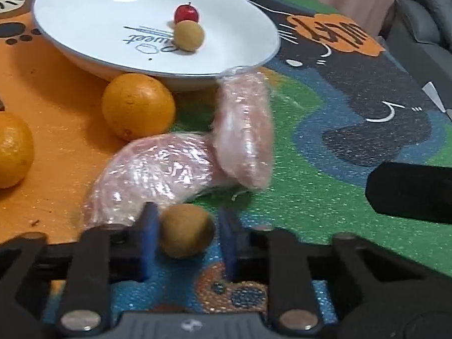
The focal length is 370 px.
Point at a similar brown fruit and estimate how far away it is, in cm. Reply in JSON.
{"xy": [189, 36], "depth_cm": 30.9}
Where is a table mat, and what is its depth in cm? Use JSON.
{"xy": [319, 170], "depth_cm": 24.5}
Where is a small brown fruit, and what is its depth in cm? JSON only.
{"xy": [185, 230], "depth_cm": 15.1}
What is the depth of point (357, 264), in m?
0.08
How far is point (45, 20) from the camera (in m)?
0.26
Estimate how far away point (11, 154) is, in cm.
16.8
